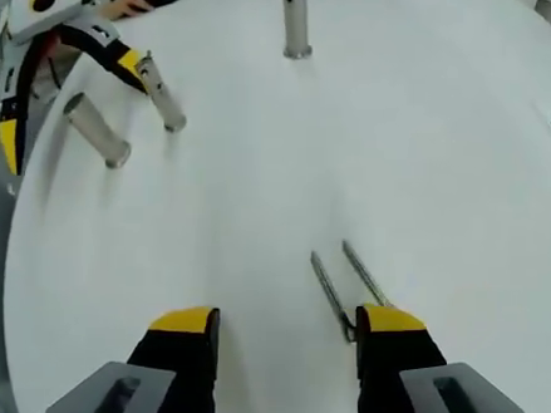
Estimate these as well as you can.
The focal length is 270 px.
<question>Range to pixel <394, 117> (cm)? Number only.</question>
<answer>17.2</answer>
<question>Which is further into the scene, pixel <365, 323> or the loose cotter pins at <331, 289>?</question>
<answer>loose cotter pins at <331, 289></answer>
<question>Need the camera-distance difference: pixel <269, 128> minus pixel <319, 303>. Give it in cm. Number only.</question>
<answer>5.1</answer>
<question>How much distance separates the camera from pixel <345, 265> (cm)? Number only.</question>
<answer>13.5</answer>
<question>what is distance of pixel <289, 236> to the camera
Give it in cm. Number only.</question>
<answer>14.5</answer>
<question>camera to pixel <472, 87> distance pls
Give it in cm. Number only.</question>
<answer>18.1</answer>
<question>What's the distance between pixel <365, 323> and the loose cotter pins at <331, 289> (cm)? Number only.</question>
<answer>4.0</answer>
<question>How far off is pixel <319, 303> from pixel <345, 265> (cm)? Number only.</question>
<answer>2.4</answer>
